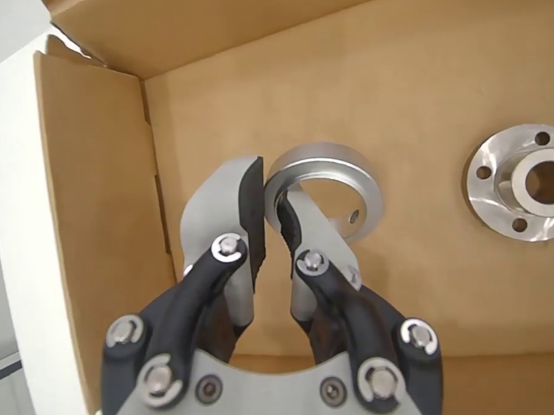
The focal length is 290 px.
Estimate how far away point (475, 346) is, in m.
0.149
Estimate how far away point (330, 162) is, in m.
0.116
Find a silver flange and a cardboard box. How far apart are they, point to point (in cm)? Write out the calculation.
Silver flange: at (521, 198), depth ~ 12.3 cm
Cardboard box: at (399, 10), depth ~ 15.8 cm
Gap in the image plane ~ 11.0 cm
Depth gap = 15.8 - 12.3 = 3.5 cm
Total distance = sqrt(gap in the image plane**2 + depth gap**2) = sqrt(11.0**2 + 3.5**2) = 11.5 cm
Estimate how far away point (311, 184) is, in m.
0.173
